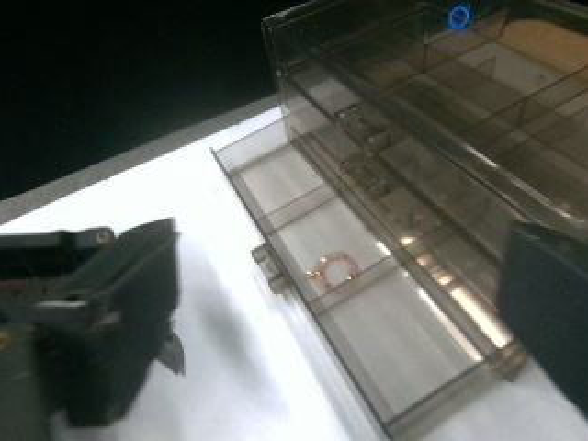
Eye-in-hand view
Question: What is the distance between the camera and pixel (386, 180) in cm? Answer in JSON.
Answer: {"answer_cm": 21.0}

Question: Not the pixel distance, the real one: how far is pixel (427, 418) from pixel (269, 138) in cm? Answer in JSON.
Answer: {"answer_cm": 22.5}

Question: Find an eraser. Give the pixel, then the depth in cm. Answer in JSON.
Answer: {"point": null, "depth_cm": null}

